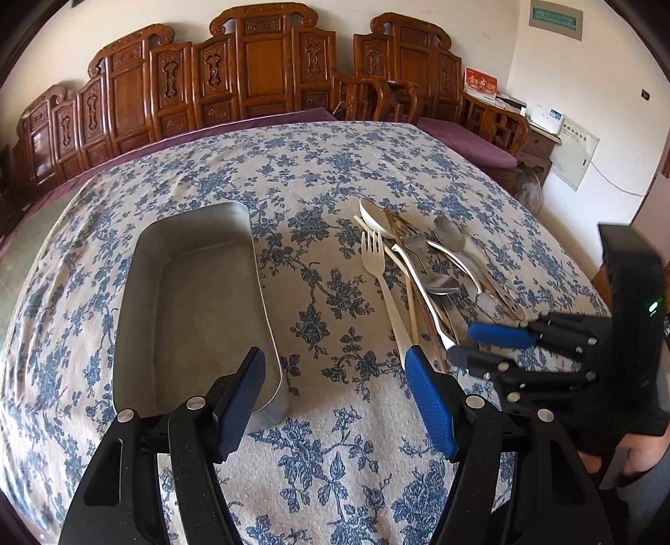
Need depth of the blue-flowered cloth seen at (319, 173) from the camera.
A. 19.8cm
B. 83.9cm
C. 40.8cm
C. 40.8cm
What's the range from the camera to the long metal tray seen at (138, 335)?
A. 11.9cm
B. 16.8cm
B. 16.8cm
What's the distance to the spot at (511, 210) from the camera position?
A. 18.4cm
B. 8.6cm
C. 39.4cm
C. 39.4cm
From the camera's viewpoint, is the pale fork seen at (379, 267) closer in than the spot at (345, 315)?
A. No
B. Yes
A. No
